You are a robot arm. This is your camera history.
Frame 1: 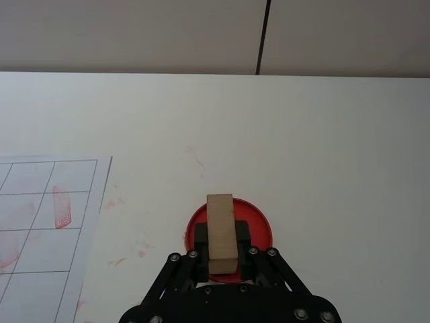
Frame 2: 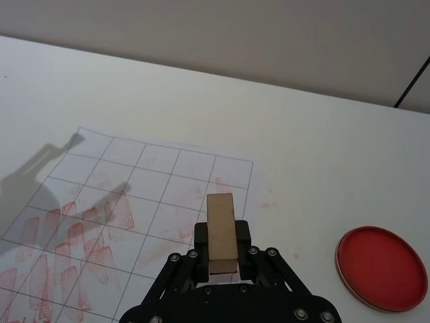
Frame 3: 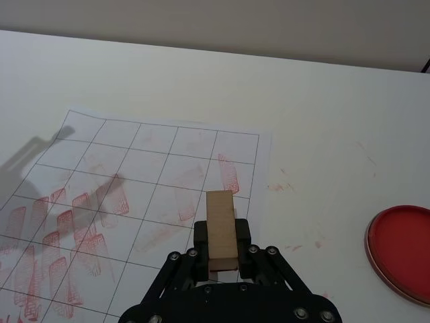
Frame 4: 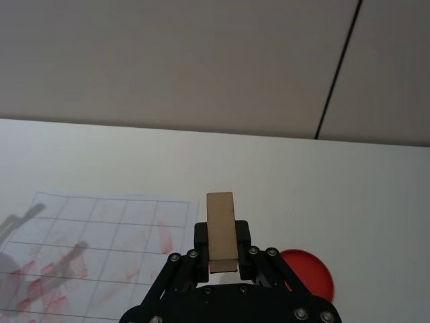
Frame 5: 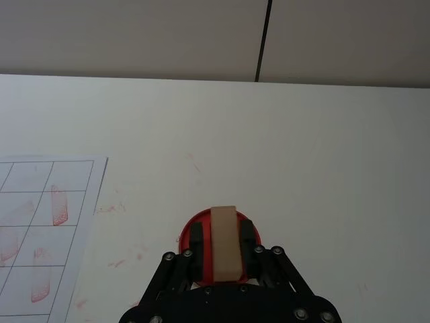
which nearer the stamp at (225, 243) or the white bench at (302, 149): stamp
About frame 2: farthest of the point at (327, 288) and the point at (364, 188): point at (364, 188)
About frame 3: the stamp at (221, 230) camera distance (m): 0.162
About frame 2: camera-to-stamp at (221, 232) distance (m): 0.161
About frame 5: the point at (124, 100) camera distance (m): 0.325
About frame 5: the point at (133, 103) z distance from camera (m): 0.323
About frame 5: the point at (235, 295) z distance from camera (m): 0.104
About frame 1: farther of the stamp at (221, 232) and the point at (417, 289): point at (417, 289)
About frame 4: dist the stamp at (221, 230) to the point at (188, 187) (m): 0.195
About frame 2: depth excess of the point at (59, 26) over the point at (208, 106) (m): 0.063
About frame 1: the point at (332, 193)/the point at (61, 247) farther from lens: point at (332, 193)
